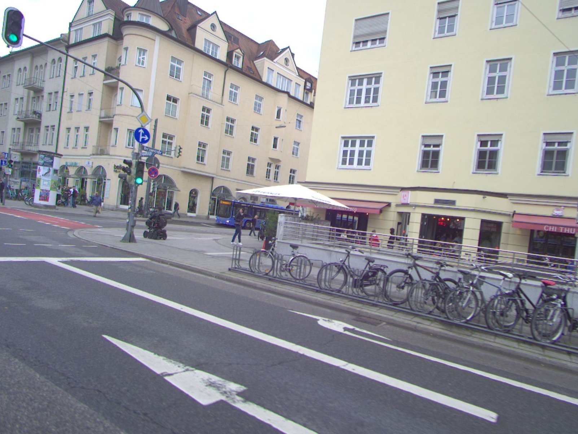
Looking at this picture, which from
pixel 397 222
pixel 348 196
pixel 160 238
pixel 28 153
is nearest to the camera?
pixel 160 238

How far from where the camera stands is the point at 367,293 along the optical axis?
331 inches

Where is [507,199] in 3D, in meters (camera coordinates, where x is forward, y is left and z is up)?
(16.75, -10.60, 0.80)

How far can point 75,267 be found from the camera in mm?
7999

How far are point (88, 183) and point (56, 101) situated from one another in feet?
43.8

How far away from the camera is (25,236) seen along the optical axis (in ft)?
39.8

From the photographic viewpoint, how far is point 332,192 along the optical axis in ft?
73.0

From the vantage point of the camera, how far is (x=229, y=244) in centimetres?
1688

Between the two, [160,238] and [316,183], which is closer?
[160,238]

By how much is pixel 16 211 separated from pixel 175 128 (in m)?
18.3

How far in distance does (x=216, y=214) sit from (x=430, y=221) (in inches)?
1077

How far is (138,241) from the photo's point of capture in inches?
555

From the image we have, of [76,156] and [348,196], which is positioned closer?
[348,196]

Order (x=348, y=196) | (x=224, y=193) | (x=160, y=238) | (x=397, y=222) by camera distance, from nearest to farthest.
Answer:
(x=160, y=238), (x=397, y=222), (x=348, y=196), (x=224, y=193)

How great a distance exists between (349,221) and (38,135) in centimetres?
4244

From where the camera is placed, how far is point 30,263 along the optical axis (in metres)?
7.72

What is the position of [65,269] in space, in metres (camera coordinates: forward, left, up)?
(7.69, 4.65, -1.07)

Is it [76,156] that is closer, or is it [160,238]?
[160,238]

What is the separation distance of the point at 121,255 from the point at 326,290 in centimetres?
630

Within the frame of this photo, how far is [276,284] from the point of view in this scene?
859 cm

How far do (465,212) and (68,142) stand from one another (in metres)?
43.4

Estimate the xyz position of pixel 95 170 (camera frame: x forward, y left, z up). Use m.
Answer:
(37.57, 19.63, 4.56)

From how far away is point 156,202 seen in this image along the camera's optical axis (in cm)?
3740
